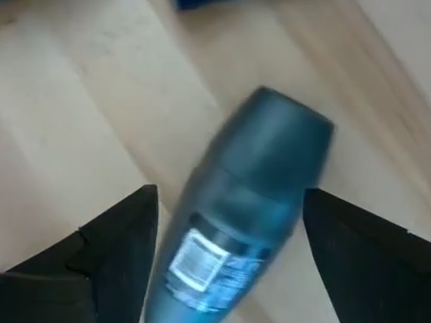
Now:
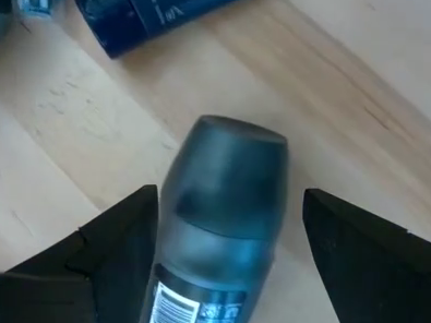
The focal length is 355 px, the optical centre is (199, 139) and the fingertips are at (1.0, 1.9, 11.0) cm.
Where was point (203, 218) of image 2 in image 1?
[245, 175]
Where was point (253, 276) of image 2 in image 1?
[278, 237]
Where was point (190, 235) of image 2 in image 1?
[231, 188]
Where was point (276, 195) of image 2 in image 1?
[314, 170]
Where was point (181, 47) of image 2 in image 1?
[239, 16]
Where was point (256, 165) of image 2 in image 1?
[306, 140]
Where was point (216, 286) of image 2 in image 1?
[244, 238]
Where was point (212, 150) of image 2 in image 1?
[268, 117]
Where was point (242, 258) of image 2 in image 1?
[274, 217]
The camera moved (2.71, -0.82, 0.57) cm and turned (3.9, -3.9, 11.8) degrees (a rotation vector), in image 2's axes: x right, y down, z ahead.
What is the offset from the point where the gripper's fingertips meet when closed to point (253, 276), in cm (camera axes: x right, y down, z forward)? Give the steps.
Same point in image 1: (278, 237)
Lens distortion: small
Corrected for the turn = (278, 237) rotated by (-3.9, 3.9, -11.8) degrees = (327, 244)
Parallax in x = 327 - 253 = 74 px
Pixels from centre = 327 - 199 = 128 px
Depth = (focal length * move right - pixels from centre * move ahead) / parallax = (355 * 2.71 - 128 * 0.57) / 74 = (962.05 - 72.96) / 74 = 889.09 / 74 = 12.0 cm
Right of the camera = (x - centre x) * depth / focal length = (253 - 199) * 12.0 / 355 = 1.8 cm
Down from the camera = (y - centre y) * depth / focal length = (276 - 139) * 12.0 / 355 = 4.6 cm
From the fingertips = (right, down, depth) - fingertips = (1.8, 4.6, 12.0) - (1.0, 1.9, 11.0) = (0.8, 2.7, 1.0) cm
Would closing now pinch that exact spot? no
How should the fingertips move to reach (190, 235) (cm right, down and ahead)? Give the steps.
Same point in image 1: (231, 188)
Lens distortion: small
Corrected for the turn = (231, 188) rotated by (-3.9, 3.9, -11.8) degrees = (268, 203)
Parallax in x = 268 - 190 = 78 px
Pixels from centre = 268 - 199 = 69 px
Depth = (focal length * move right - pixels from centre * move ahead) / parallax = (355 * 2.71 - 69 * 0.57) / 78 = (962.05 - 39.33) / 78 = 922.72 / 78 = 11.8 cm
Right of the camera = (x - centre x) * depth / focal length = (190 - 199) * 11.8 / 355 = -0.3 cm
Down from the camera = (y - centre y) * depth / focal length = (235 - 139) * 11.8 / 355 = 3.2 cm
From the fingertips = (right, down, depth) - fingertips = (-0.3, 3.2, 11.8) - (1.0, 1.9, 11.0) = (-1.3, 1.3, 0.8) cm
Would closing now pinch that exact spot? maybe
